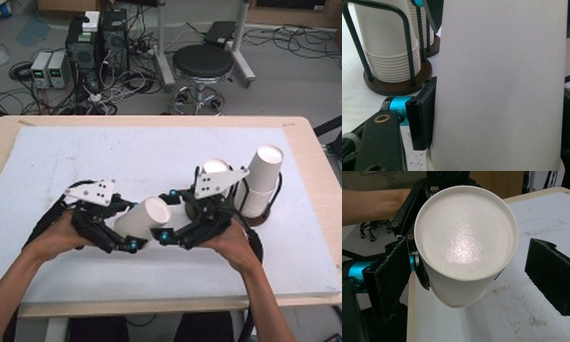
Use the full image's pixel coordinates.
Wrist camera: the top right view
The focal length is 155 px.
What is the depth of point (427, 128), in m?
0.08
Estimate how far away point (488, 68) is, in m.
0.06
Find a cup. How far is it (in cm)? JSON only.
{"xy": [500, 78], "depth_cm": 6.3}
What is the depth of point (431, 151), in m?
0.09
